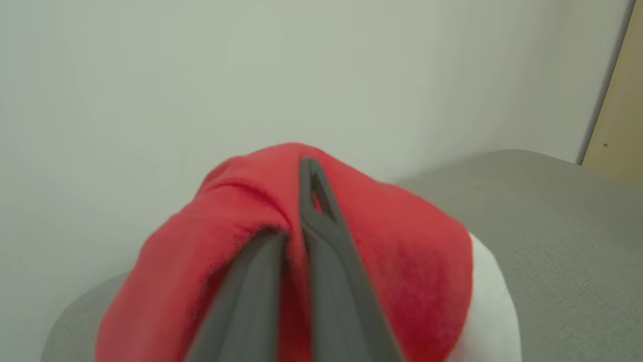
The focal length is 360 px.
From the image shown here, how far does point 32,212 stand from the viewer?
416mm

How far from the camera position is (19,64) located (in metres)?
0.33

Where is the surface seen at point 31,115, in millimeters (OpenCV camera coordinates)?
(-331, -74, 361)

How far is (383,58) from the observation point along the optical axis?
59.3 cm

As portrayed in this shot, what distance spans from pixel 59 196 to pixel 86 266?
0.425ft

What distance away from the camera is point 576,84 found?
97.3 cm

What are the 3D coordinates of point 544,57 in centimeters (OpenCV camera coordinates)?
(50.3, -28.0, 83.6)

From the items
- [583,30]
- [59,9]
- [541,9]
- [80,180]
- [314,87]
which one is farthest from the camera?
[583,30]

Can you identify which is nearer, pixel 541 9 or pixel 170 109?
pixel 170 109

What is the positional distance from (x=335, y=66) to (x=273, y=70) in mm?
108

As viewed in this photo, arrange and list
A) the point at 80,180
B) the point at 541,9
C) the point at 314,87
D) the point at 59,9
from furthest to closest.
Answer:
the point at 541,9
the point at 314,87
the point at 80,180
the point at 59,9

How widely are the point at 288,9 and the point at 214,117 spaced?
0.18 metres

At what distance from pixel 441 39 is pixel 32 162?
2.170 ft

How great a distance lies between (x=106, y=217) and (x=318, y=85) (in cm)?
37.1

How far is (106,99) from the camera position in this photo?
0.40 metres

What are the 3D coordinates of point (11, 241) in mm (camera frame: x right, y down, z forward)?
(-406, 83, 420)

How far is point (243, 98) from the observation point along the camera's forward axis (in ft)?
1.62

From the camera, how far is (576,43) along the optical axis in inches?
34.43

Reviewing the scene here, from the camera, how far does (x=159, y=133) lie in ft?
1.49

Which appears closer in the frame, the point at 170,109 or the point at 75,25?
the point at 75,25

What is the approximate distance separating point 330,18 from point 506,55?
455mm

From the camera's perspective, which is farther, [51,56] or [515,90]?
[515,90]

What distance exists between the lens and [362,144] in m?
0.67
